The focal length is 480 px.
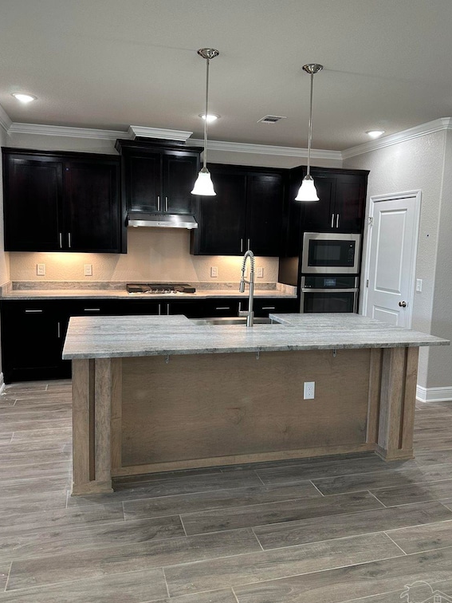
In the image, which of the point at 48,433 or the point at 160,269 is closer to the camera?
the point at 48,433

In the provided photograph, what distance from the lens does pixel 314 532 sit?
2510 mm

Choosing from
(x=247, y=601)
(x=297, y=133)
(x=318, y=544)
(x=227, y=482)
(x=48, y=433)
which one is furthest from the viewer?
(x=297, y=133)

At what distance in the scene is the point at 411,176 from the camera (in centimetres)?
481

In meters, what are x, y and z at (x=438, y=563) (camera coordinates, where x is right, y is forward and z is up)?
(1.00, 2.29, -1.23)

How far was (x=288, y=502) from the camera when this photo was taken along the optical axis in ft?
9.17

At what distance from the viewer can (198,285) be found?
5847 millimetres

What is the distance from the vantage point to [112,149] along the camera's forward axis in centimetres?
534

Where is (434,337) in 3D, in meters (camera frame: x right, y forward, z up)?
(1.37, 3.15, -0.24)

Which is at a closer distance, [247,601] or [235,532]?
[247,601]

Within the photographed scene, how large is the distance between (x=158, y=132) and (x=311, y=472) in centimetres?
370

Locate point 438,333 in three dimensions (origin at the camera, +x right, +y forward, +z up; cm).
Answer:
(202, 457, -30)

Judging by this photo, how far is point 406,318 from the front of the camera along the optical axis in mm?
4890

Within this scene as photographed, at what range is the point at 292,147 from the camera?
5.85 m

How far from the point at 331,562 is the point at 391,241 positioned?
3.67m

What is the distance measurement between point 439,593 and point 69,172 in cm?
468

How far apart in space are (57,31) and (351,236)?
3940mm

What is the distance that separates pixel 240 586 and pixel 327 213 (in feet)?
14.1

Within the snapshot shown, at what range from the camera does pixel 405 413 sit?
335 centimetres

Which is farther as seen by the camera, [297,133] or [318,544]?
[297,133]

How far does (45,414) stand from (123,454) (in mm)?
1381

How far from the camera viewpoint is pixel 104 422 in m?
2.79

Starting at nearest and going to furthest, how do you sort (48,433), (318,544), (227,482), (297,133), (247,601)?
(247,601)
(318,544)
(227,482)
(48,433)
(297,133)
